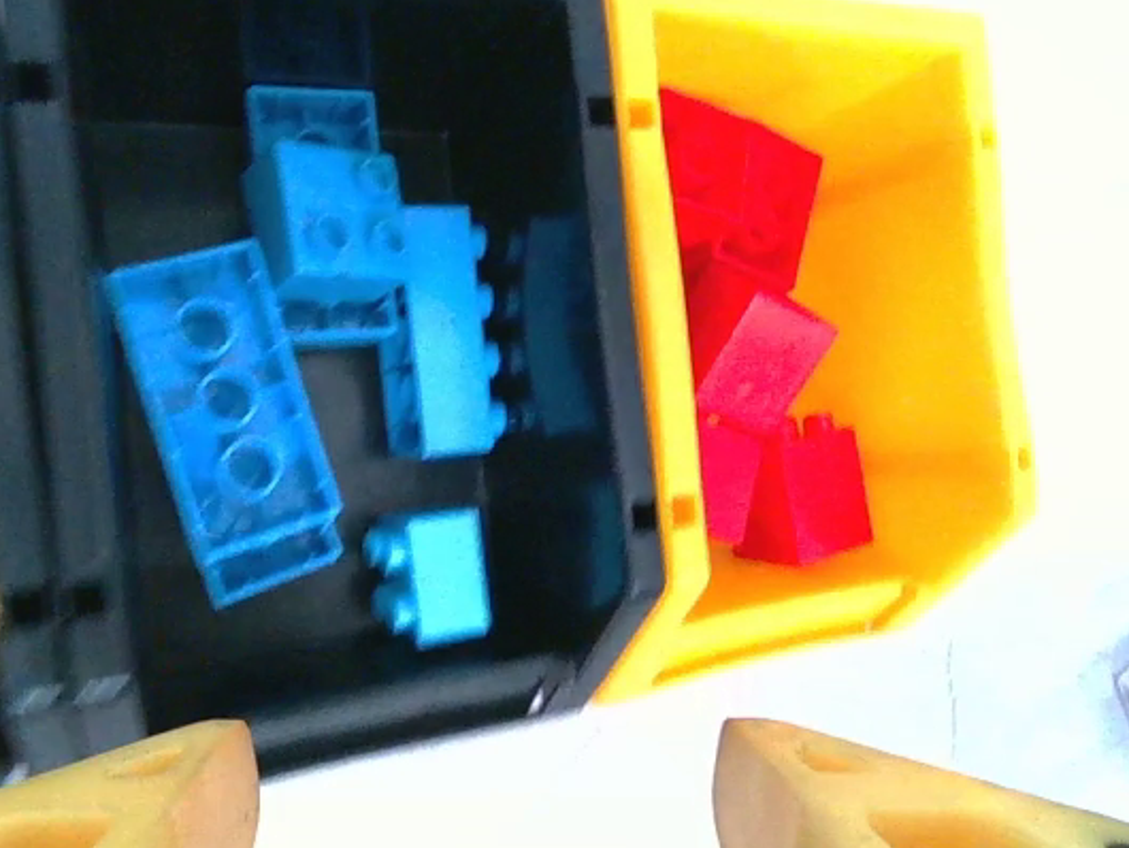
Work out the camera-relative left/right, up/down and forward/back move that takes the yellow-orange bin at pixel (880, 86) to the spot where the small blue brick at pixel (326, 212) is. Answer in cm. Roughly is fine.
Answer:
15 left, 5 down, 5 back
Is the small blue brick at pixel (326, 212) located up or down from the blue lego at pixel (431, 597), as seen in the picture?
Answer:
up
Moving the blue lego at pixel (431, 597) horizontally to reach the yellow-orange bin at pixel (880, 86): right or left?
Answer:
right
Is the width of the small blue brick at pixel (326, 212) smaller than 6 centimetres?
Answer:
yes
